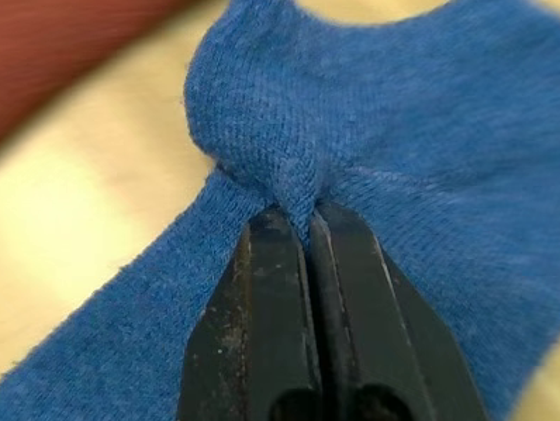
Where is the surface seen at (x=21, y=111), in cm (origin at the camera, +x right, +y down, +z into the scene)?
(-5.6, -2.1, 11.6)

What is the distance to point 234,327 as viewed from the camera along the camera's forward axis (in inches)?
2.74

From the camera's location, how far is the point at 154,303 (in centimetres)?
9.9

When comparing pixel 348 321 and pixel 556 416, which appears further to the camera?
pixel 556 416

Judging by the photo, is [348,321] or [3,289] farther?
[3,289]

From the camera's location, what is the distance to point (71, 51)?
11.9cm

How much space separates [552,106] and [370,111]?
0.041 metres

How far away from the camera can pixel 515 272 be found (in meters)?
0.107

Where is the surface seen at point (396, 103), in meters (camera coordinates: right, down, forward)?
(0.025, -0.023, 0.117)

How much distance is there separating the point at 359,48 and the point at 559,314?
0.067 metres

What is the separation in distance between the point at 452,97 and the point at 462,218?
1.09 inches

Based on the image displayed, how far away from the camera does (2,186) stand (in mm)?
113

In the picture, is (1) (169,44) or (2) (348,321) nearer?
(2) (348,321)

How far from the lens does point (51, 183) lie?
114 millimetres

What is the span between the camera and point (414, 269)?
0.104 metres

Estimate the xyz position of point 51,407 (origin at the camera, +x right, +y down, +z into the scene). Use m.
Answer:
(-0.037, 0.032, 0.091)

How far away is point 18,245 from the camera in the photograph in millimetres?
109

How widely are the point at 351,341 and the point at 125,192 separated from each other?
0.065 meters

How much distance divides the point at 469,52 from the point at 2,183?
106 mm

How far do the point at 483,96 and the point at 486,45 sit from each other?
0.013m

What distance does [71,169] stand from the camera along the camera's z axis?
11.5 centimetres
